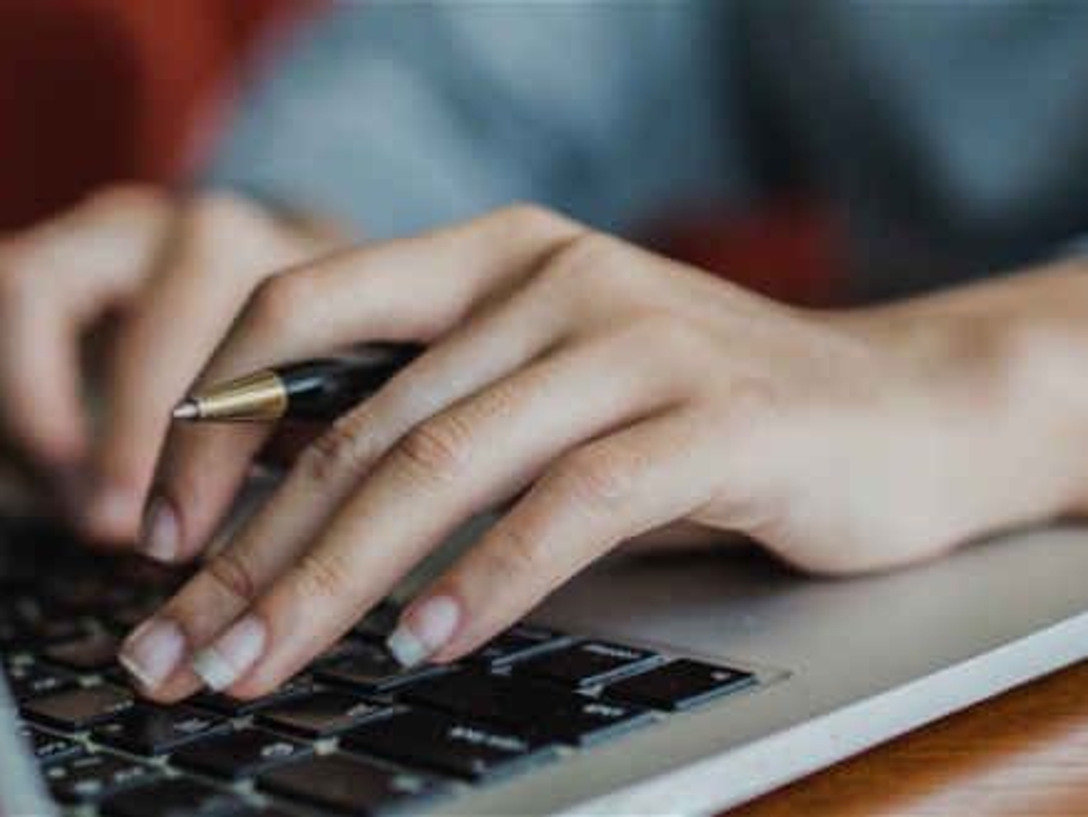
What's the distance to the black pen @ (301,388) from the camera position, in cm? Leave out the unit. 37.2
